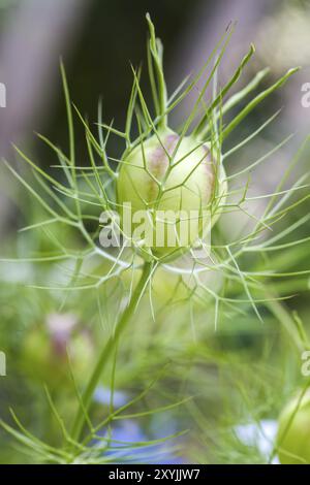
In camera coordinates, the green seed pod at pixel (x=169, y=193) has a depth of 20.6 cm.
Of the spot at (x=211, y=137) and the spot at (x=67, y=365), the one nearer the lens is the spot at (x=211, y=137).
Seen from the camera, the spot at (x=171, y=172) lies at a depth of 20.6 cm.
The distance from the camera to the spot at (x=161, y=178) is 20.7 cm.
